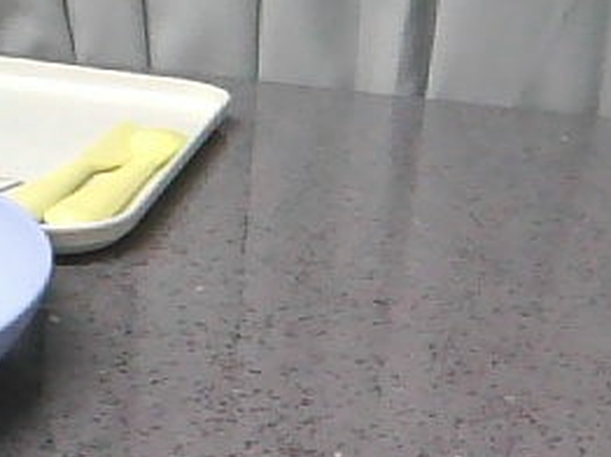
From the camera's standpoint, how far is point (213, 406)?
34.2 centimetres

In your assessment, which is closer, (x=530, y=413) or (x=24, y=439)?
(x=24, y=439)

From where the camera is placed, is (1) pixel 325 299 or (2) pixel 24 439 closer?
(2) pixel 24 439

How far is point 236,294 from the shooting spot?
0.423m

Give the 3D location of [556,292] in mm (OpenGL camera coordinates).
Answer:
(99, -25, -450)

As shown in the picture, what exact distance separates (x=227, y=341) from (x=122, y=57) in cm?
43.2

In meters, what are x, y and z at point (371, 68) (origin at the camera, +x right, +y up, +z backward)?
(0.044, 0.106, -0.771)

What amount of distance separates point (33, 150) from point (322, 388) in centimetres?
26.0

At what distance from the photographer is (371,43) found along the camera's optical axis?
2.511ft

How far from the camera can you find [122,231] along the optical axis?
1.479ft

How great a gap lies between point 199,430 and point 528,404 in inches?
4.15

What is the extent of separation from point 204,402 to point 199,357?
0.029 meters

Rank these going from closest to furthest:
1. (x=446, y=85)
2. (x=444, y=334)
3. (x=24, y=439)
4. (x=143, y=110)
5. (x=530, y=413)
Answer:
1. (x=24, y=439)
2. (x=530, y=413)
3. (x=444, y=334)
4. (x=143, y=110)
5. (x=446, y=85)

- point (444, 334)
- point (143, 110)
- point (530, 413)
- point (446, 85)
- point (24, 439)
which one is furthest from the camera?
point (446, 85)

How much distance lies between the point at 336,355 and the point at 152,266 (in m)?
0.096

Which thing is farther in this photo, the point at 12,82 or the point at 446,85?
the point at 446,85

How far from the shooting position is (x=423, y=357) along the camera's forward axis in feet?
1.258

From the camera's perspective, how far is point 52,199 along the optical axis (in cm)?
48.0

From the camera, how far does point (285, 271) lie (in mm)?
449

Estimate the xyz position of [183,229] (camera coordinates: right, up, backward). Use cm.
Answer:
(-5.1, -0.1, -48.3)

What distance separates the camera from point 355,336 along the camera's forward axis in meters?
0.396

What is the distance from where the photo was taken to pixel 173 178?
0.523 m

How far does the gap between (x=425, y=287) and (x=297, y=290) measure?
51 mm
